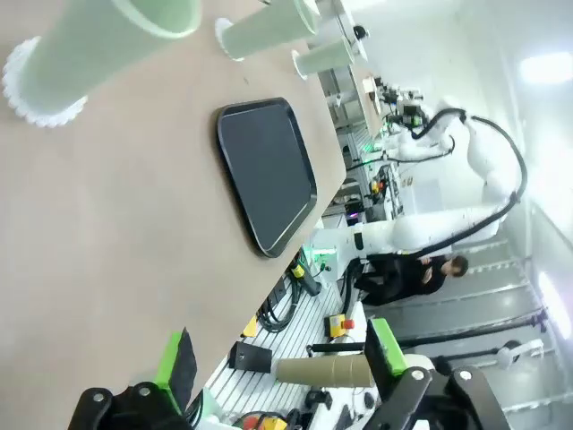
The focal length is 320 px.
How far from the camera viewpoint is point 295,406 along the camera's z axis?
827mm

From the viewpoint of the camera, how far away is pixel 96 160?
276 millimetres

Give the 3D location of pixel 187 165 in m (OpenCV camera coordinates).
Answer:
(-0.125, -0.068, 0.401)

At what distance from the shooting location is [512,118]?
3218 millimetres

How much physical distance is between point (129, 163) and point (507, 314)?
4197mm

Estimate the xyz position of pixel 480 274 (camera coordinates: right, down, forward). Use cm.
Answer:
(274.2, 78.9, 394.2)

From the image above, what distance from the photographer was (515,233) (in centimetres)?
392.1

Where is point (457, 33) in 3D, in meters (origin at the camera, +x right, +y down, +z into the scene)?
(2.642, -2.821, 3.889)

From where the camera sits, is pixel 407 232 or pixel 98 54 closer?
pixel 98 54

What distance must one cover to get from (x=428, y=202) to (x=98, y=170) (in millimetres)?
2583

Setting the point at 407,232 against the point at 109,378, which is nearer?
the point at 109,378

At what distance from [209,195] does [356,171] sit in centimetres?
208.9

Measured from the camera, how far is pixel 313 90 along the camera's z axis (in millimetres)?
989

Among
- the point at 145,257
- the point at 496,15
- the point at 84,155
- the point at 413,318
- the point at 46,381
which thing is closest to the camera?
the point at 46,381

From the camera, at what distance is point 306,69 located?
0.874 m

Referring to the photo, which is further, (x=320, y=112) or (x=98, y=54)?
(x=320, y=112)

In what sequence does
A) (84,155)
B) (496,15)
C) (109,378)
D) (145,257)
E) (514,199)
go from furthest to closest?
(496,15)
(514,199)
(145,257)
(84,155)
(109,378)

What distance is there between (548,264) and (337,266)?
3.456 m

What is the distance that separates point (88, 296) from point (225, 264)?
8.40 inches

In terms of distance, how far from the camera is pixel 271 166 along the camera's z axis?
0.616 metres

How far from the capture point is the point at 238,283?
0.458m

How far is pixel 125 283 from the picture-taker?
287mm

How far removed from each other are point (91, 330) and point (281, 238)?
0.396 metres
